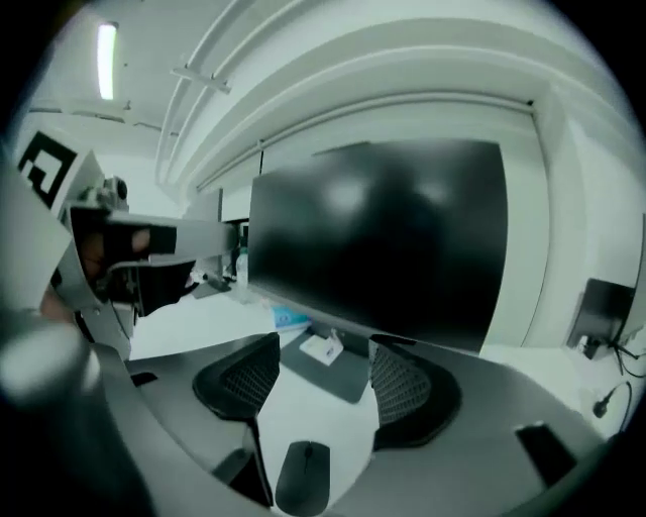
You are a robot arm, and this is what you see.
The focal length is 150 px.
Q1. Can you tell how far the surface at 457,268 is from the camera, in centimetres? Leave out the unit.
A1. 16.5

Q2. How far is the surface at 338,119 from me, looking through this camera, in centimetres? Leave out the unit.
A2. 68.5

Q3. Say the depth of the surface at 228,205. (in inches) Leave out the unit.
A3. 53.9

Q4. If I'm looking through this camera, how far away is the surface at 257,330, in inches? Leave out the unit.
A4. 15.8

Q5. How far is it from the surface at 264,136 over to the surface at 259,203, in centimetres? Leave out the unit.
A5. 100.8

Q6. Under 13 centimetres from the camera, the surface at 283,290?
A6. No.

